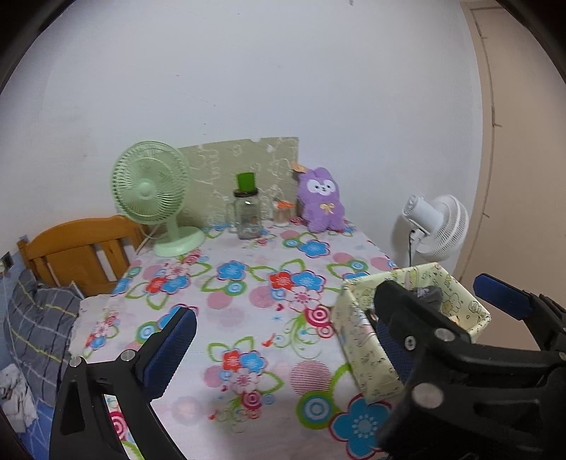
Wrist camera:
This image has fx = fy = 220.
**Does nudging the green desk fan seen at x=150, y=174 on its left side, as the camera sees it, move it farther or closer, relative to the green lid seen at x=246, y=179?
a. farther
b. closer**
b. closer

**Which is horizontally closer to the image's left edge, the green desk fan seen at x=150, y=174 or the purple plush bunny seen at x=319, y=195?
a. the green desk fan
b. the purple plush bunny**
a. the green desk fan

